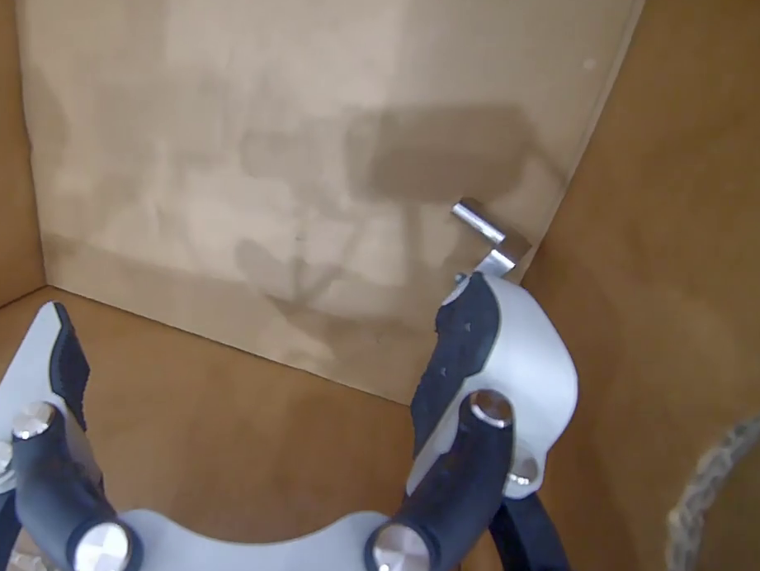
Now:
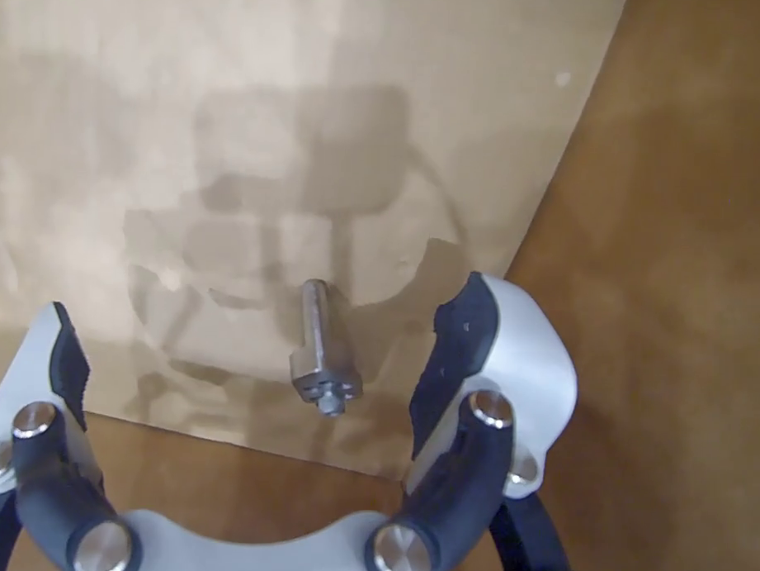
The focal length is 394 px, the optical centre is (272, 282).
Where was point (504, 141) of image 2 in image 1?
[540, 123]
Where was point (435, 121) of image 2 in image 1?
[479, 107]
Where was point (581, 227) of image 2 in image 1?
[599, 192]
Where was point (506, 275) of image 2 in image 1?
[545, 239]
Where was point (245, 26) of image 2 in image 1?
[331, 40]
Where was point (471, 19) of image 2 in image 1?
[509, 25]
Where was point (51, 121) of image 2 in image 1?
[192, 113]
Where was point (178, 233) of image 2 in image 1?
[275, 196]
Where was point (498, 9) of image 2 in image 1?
[533, 15]
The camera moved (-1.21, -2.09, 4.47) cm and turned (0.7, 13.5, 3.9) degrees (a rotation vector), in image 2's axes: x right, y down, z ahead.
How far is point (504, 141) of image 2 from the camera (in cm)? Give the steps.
Same point in image 1: (540, 123)
Lens distortion: too large to triangulate
Depth ≈ 12.5 cm
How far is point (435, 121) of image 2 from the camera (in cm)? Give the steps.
Same point in image 1: (479, 107)
Lens distortion: too large to triangulate
Depth ≈ 12.5 cm
